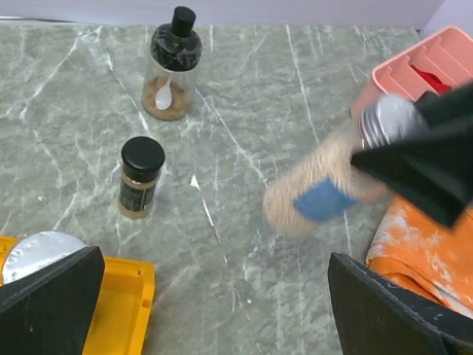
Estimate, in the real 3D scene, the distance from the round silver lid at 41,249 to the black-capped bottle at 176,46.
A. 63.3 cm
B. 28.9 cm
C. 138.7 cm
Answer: B. 28.9 cm
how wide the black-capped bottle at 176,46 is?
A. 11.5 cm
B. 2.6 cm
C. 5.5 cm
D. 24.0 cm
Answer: C. 5.5 cm
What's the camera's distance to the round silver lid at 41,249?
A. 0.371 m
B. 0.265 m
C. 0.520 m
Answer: B. 0.265 m
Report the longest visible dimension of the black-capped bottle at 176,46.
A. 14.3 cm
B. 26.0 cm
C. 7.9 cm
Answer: A. 14.3 cm
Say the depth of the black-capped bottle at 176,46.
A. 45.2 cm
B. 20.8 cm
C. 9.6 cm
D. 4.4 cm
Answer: A. 45.2 cm
